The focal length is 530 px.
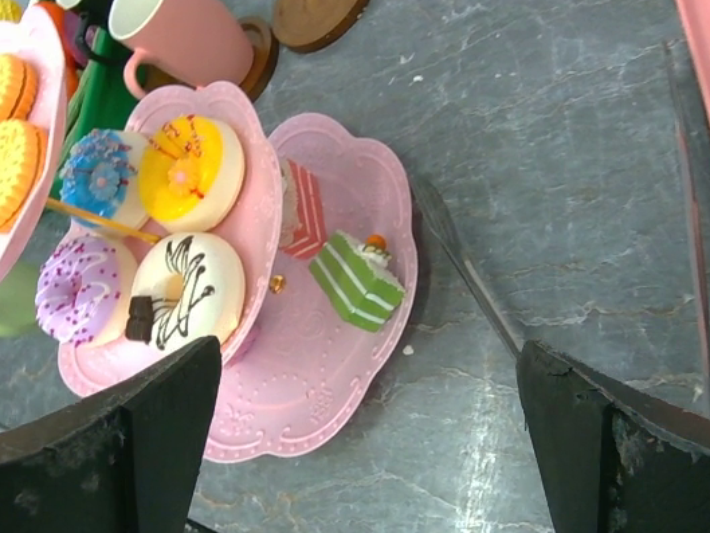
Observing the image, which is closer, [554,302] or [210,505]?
[554,302]

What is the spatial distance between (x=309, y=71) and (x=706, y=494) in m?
0.459

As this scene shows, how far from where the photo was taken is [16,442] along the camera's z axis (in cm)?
7.9

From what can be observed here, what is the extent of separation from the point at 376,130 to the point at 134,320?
0.742 feet

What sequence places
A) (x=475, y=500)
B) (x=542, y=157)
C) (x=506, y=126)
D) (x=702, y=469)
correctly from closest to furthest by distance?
(x=702, y=469) < (x=475, y=500) < (x=542, y=157) < (x=506, y=126)

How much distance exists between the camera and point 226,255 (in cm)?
26.8

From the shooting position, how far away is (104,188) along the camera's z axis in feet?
1.031

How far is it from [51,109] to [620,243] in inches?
11.03

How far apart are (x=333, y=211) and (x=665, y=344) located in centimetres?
23.5

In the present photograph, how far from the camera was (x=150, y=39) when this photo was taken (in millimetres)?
432

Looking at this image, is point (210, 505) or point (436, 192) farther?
point (210, 505)

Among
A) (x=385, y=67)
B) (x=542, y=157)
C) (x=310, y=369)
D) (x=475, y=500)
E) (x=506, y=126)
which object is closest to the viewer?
(x=475, y=500)

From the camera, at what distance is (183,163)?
284 mm

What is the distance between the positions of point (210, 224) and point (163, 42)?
228mm

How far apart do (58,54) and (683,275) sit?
299mm

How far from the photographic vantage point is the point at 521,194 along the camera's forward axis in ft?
1.047

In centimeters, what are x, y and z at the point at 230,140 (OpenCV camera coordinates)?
(-6.7, -6.8, 29.0)

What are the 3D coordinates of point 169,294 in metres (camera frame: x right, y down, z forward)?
(-0.097, 0.015, 0.278)

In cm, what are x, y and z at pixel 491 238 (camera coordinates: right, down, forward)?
(8.4, -1.7, 32.1)

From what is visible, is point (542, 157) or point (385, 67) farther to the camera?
point (385, 67)

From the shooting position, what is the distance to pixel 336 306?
320 mm

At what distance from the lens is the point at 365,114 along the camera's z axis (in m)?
0.415

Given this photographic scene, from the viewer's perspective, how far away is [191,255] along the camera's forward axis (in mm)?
264
